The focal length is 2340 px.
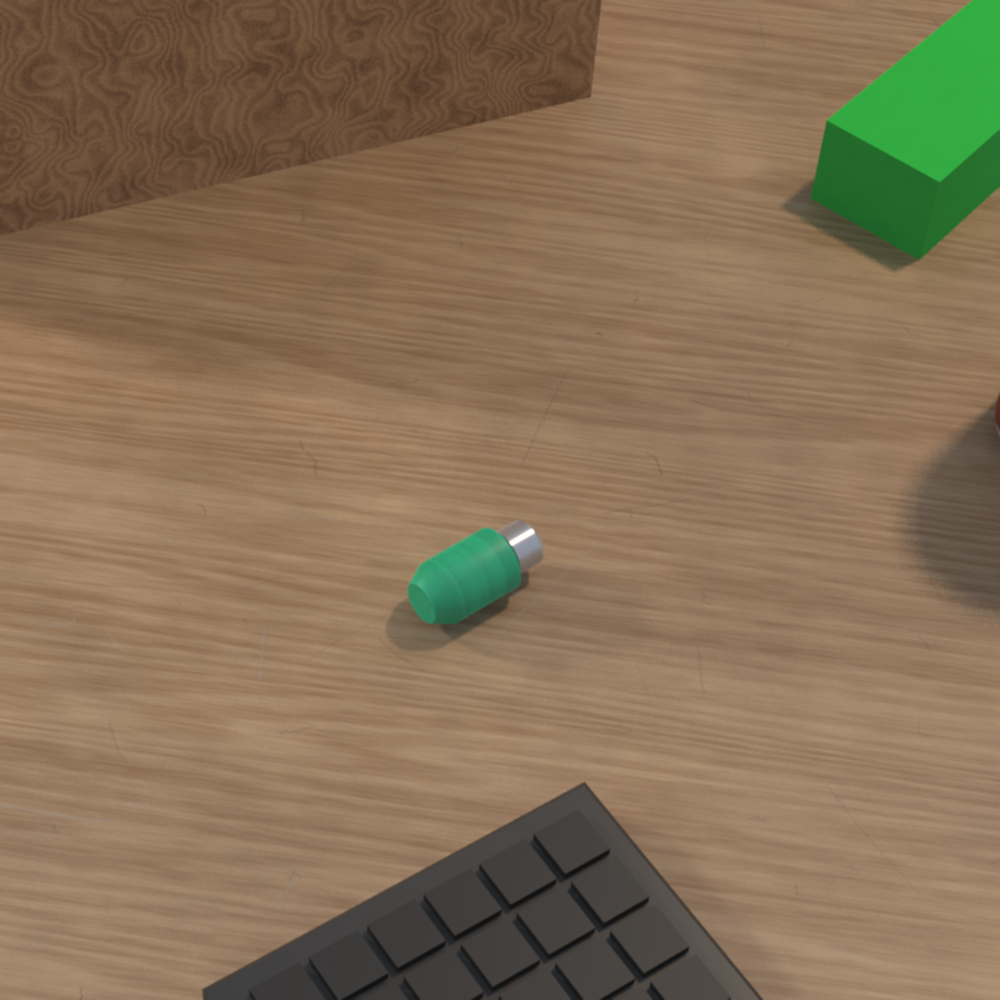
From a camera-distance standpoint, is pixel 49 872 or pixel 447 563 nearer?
pixel 49 872

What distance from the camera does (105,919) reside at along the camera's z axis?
67.2 centimetres

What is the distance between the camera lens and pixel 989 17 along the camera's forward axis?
91.4cm

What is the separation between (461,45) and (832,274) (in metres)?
0.164

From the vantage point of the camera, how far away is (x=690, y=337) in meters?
0.842

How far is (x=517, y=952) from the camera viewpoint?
2.143ft

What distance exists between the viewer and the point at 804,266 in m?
0.871

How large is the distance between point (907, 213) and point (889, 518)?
0.137 m

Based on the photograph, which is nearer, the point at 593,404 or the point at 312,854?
the point at 312,854

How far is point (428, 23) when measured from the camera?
0.866m

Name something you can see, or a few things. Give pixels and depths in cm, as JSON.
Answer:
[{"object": "plug", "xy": [474, 572], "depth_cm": 73.8}]

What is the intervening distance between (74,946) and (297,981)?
0.227 feet

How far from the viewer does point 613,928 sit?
0.663 meters

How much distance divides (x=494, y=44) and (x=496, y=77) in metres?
0.016

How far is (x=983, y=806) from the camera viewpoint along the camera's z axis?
0.715 m

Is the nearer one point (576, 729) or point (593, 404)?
point (576, 729)

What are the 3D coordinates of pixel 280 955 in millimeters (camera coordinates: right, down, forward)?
(-61, 127, 652)

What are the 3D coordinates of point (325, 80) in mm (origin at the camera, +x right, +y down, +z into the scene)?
(-65, -155, 866)
